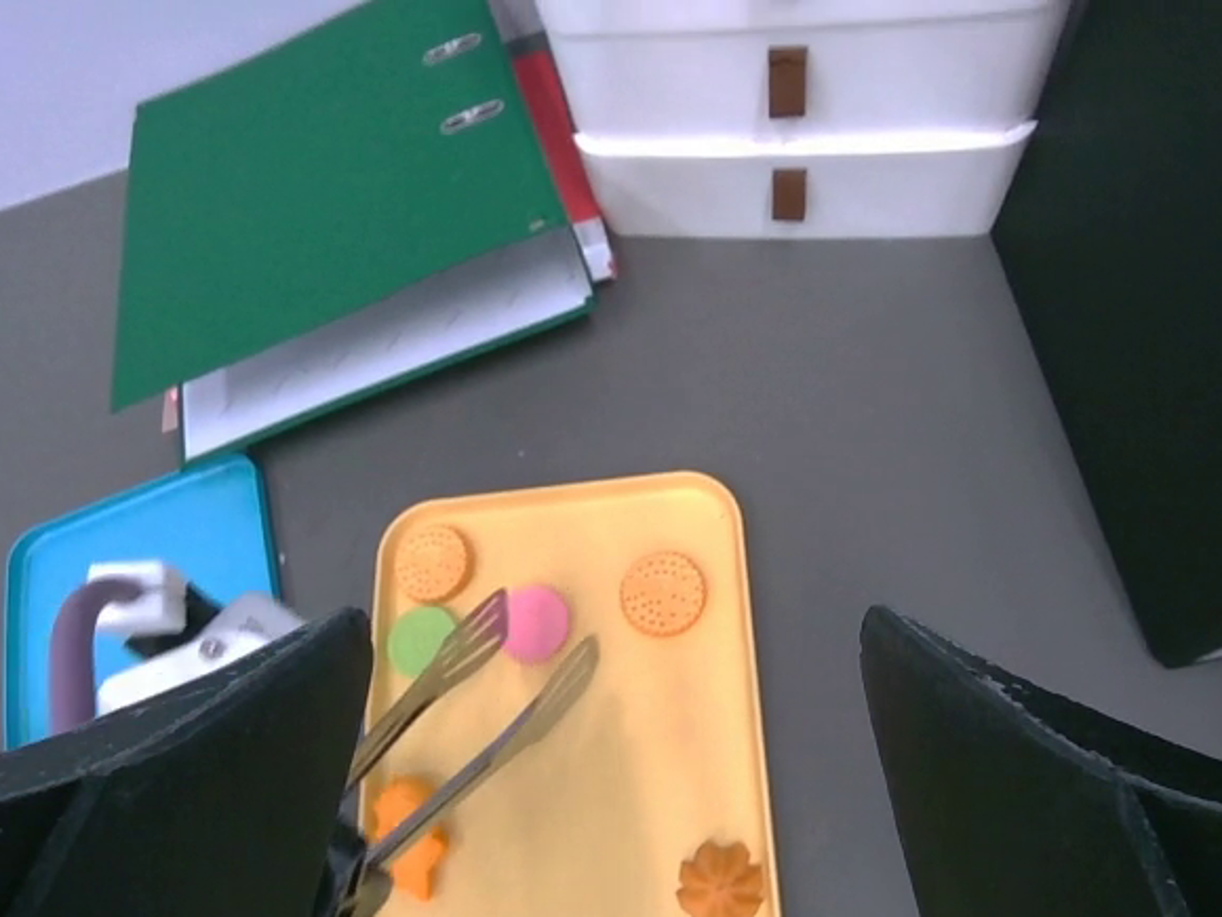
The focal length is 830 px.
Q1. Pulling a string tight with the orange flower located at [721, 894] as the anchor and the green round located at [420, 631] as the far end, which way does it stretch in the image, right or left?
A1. left

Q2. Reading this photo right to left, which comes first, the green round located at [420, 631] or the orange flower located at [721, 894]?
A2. the orange flower

